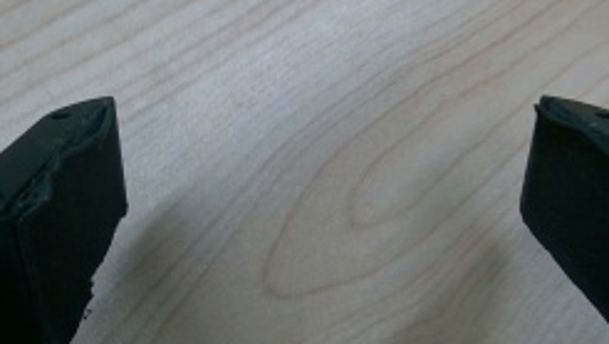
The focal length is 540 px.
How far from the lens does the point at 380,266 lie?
10.8 centimetres

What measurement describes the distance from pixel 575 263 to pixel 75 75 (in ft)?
0.350

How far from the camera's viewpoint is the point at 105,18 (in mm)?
126

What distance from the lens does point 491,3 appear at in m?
0.131

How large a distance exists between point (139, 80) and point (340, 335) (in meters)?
0.070

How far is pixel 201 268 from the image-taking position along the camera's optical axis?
10.6 cm

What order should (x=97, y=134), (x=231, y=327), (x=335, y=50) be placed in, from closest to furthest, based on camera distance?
(x=97, y=134)
(x=231, y=327)
(x=335, y=50)

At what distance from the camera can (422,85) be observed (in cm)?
12.3

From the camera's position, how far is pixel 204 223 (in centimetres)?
10.9

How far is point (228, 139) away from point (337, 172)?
0.024 m

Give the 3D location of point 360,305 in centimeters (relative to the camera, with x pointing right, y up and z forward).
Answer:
(1.1, -2.6, 10.5)

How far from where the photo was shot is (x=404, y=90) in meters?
0.122

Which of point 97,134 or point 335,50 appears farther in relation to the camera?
point 335,50

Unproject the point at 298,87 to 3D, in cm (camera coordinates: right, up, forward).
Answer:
(-0.1, 1.9, 12.1)

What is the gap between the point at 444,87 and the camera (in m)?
0.122

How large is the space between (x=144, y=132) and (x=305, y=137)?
0.035m

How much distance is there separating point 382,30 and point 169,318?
80 mm

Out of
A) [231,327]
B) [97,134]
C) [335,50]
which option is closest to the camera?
[97,134]

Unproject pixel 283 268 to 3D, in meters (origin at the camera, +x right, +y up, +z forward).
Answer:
(-0.004, -0.019, 0.107)

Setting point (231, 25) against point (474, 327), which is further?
point (231, 25)

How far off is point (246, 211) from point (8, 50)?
0.226 feet

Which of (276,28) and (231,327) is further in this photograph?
(276,28)

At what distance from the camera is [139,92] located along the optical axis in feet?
0.391
